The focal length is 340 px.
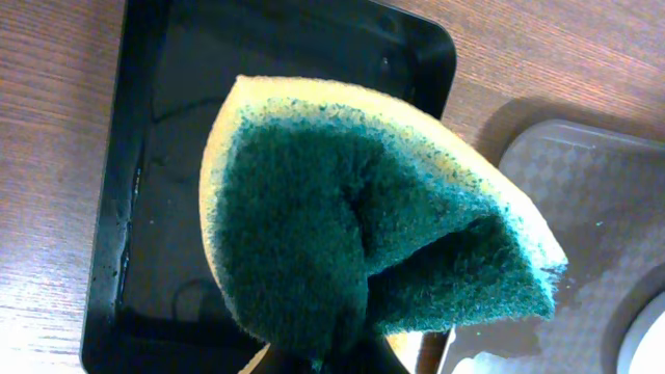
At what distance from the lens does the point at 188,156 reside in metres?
0.231

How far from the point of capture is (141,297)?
0.809 ft

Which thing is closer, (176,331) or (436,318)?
(436,318)

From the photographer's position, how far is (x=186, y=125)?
0.226 m

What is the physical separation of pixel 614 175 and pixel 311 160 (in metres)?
0.361

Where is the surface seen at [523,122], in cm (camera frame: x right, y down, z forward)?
(15.7, -5.5, 27.8)

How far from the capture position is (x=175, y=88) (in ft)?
0.722

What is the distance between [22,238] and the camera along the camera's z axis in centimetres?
22.3

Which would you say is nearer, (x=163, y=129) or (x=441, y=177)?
(x=441, y=177)

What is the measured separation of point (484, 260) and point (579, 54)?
0.295 m

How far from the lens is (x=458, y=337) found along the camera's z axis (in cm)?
31.7

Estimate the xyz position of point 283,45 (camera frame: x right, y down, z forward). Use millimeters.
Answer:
(-34, -96, 227)

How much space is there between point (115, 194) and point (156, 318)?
0.337ft

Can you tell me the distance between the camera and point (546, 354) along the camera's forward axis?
34.6 centimetres

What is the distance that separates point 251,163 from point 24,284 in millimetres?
269

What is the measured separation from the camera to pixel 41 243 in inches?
8.89

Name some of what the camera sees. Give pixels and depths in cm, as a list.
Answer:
- sponge (363, 217): 7.3 cm

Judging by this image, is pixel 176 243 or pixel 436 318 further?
pixel 176 243
